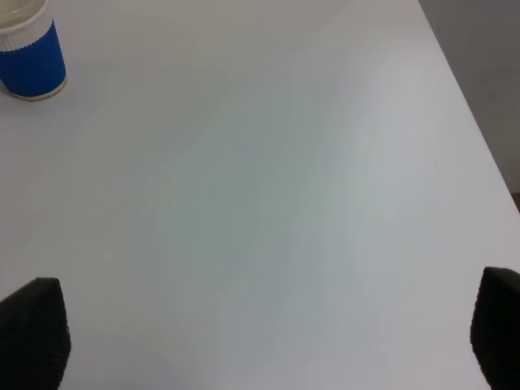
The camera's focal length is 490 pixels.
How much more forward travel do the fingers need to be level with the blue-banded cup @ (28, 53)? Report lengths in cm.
33.5 cm from the fingertips.
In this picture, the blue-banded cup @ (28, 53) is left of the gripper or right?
Left, that's it.
